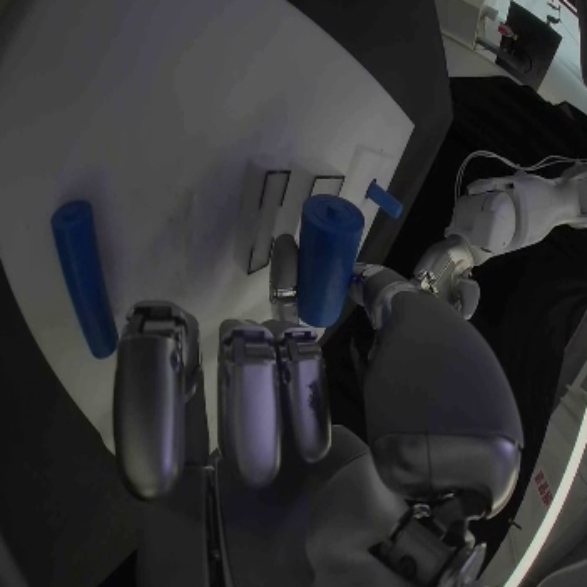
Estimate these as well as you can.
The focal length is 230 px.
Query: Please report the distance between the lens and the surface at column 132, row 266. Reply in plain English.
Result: The distance from the camera to the surface at column 132, row 266 is 3 in.
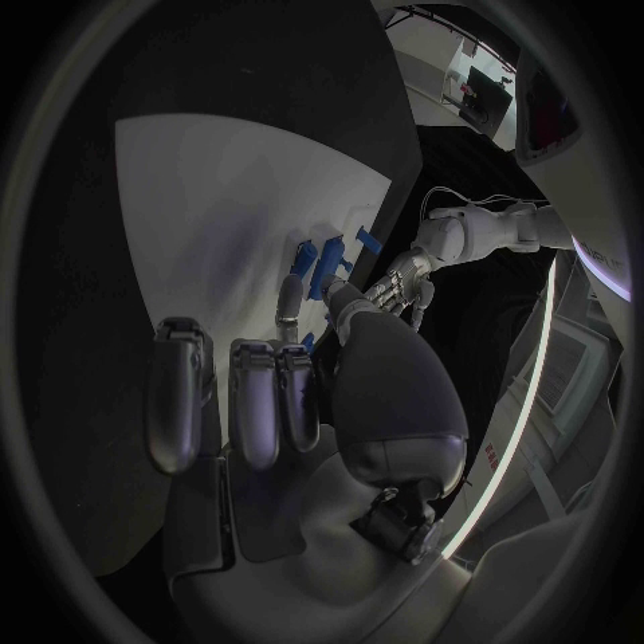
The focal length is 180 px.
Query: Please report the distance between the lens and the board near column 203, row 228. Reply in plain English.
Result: The distance from the camera to the board near column 203, row 228 is 3 in.
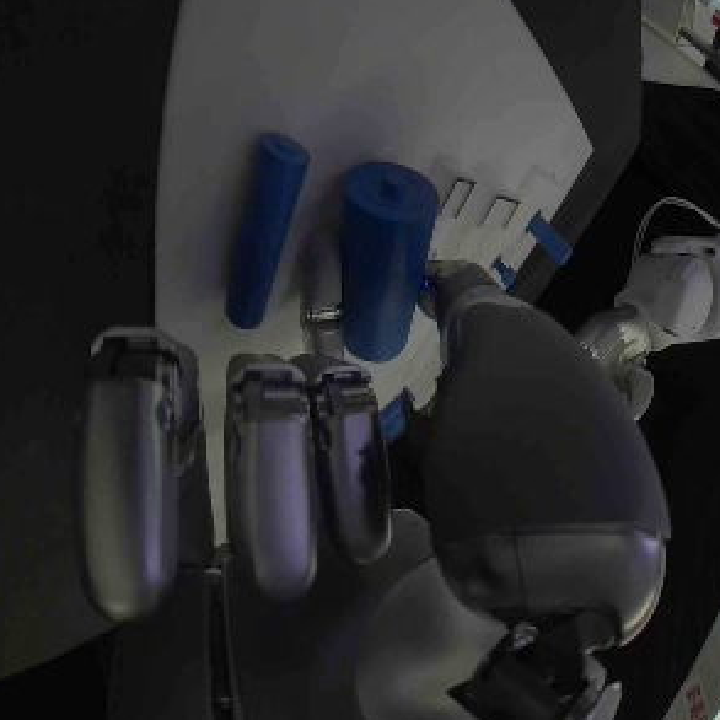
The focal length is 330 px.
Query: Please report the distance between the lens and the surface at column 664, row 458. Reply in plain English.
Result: The distance from the camera to the surface at column 664, row 458 is 27 in.
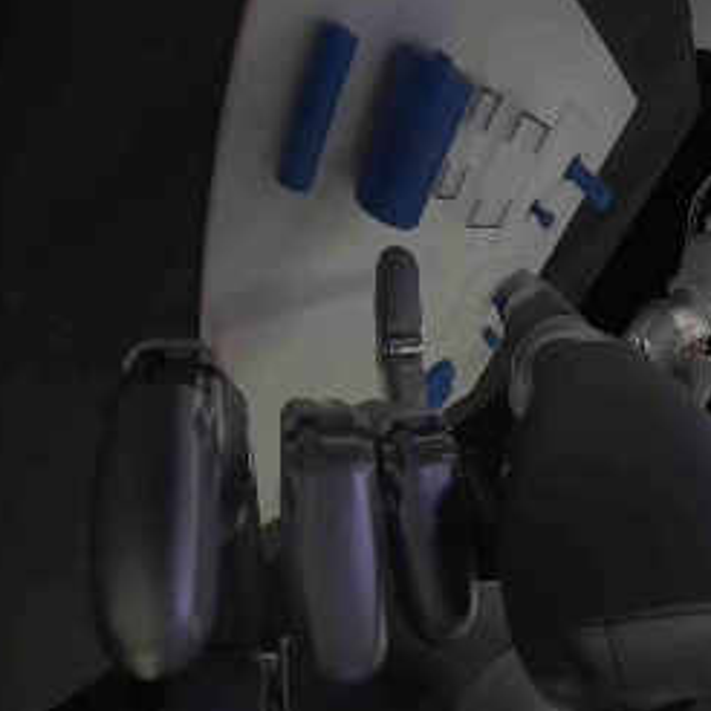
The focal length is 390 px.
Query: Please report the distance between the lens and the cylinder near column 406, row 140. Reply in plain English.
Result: The distance from the camera to the cylinder near column 406, row 140 is 6 in.
